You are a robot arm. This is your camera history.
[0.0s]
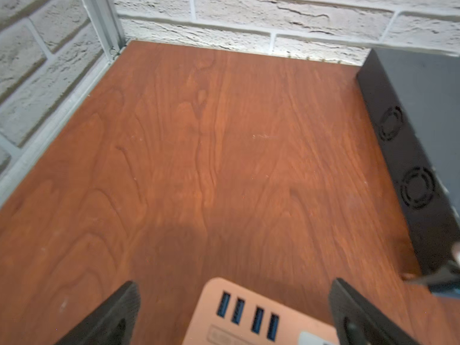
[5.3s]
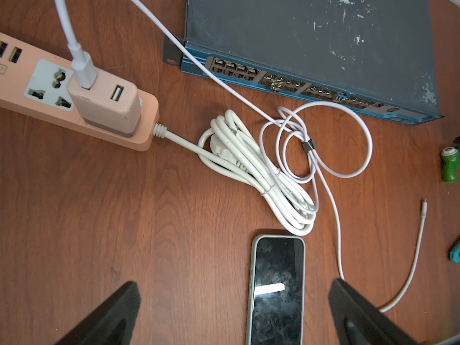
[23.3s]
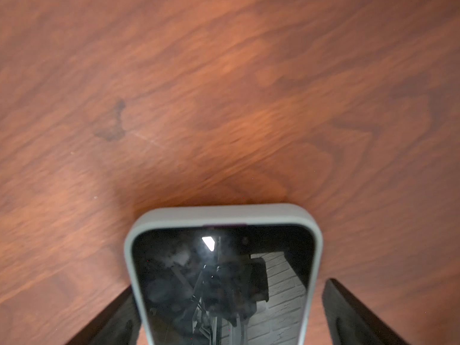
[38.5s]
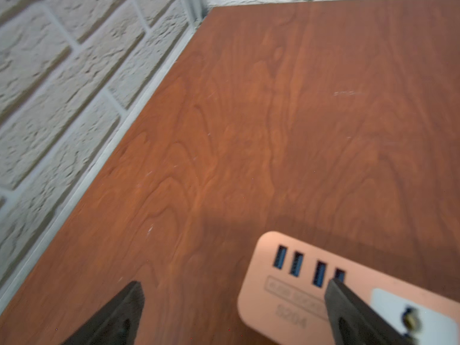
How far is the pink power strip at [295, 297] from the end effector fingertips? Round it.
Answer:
0.03 metres
